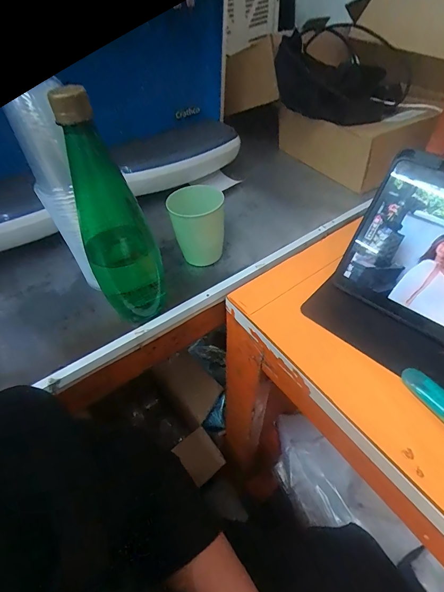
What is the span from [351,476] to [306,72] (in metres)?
0.885

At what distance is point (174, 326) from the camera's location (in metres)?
0.435

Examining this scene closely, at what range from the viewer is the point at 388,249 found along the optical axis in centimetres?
39.8

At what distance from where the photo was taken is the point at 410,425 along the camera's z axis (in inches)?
12.78

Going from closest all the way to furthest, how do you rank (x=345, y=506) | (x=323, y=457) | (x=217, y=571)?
(x=217, y=571) < (x=345, y=506) < (x=323, y=457)

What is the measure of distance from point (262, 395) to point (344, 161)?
42.3 cm

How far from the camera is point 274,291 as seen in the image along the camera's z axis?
0.441 m

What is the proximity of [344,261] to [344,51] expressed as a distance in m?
0.511

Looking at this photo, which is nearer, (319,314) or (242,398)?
(319,314)

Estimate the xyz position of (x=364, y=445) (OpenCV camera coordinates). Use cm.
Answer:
(14.2, 15.0, 32.8)

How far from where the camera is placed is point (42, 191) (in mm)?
372

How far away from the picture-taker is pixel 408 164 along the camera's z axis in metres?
0.368

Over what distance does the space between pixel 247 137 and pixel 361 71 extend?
27.5cm

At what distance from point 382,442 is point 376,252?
217 mm

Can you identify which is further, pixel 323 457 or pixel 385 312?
pixel 323 457

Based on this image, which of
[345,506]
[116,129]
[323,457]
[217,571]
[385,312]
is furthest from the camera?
[323,457]

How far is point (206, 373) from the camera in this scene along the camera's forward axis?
2.833 feet

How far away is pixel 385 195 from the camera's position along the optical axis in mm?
388

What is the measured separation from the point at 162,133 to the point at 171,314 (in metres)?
0.389

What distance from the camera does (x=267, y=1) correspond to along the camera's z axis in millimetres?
790

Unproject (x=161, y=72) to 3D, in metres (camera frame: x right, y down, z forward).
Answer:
(-0.084, -0.311, 0.455)

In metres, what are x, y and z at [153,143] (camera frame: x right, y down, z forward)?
(-0.131, -0.294, 0.630)

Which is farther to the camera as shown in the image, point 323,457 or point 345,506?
point 323,457
